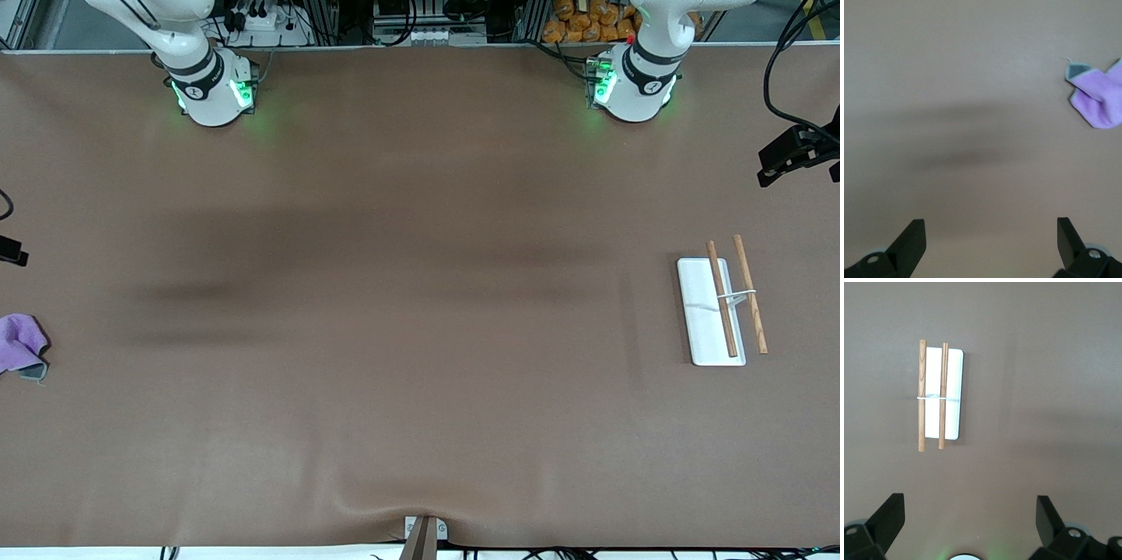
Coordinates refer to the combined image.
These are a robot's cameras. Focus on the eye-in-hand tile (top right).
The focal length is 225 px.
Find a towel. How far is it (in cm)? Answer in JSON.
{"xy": [1113, 93], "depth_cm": 45.4}
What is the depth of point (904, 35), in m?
0.44
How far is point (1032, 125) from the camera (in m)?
0.49
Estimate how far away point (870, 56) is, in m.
0.45
